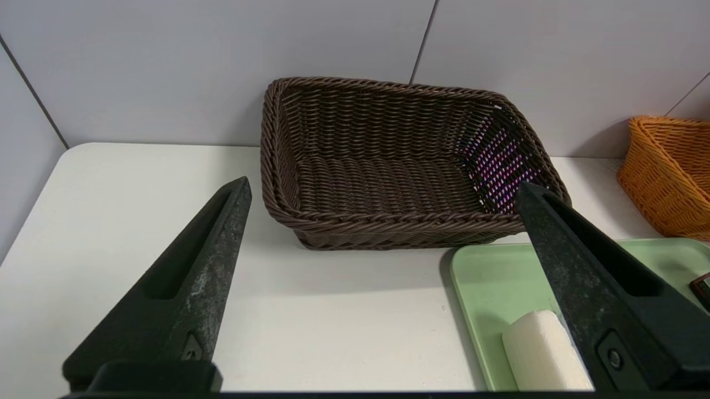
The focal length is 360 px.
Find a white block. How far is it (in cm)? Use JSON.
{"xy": [543, 349], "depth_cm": 29.2}
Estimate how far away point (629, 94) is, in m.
0.482
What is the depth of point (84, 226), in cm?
35.6
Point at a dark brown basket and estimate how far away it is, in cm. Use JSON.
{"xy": [388, 221], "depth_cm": 29.6}
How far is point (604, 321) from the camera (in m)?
0.079
